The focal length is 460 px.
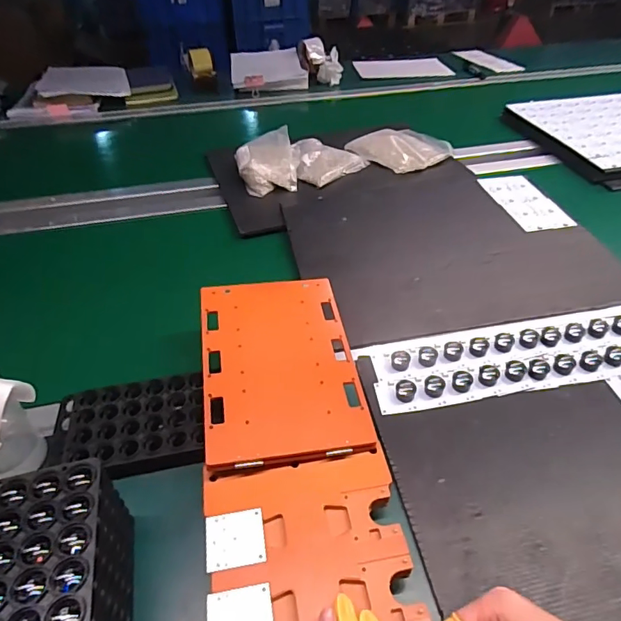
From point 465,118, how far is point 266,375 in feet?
3.923

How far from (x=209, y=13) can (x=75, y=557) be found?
234.5 centimetres

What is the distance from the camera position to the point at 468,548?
1.340 ft

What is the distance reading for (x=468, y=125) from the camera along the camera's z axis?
1.371 m

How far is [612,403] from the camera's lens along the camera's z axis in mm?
511

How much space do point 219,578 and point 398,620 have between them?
139mm

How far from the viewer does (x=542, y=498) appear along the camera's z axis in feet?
1.425

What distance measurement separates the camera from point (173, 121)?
4.348 ft

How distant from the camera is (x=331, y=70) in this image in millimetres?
1335

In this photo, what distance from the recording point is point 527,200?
0.824 meters

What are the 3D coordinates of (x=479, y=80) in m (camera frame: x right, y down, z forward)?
(0.488, -0.666, 1.341)

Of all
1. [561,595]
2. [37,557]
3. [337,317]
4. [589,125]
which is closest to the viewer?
[37,557]

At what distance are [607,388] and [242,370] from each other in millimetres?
412

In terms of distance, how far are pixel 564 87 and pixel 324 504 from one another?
1410 millimetres

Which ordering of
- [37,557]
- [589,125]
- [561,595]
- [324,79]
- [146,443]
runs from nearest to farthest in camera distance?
1. [37,557]
2. [561,595]
3. [146,443]
4. [589,125]
5. [324,79]

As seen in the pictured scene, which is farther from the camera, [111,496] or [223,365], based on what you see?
[223,365]

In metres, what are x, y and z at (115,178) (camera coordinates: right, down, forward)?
(-0.544, -0.369, 1.293)

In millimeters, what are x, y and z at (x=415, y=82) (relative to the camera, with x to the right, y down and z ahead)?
(312, -674, 1372)

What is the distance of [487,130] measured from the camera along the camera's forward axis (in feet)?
4.477

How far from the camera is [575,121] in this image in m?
1.034

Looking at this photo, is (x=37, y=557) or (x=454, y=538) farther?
(x=454, y=538)

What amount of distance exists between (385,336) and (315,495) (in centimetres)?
26.1

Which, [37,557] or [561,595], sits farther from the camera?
[561,595]
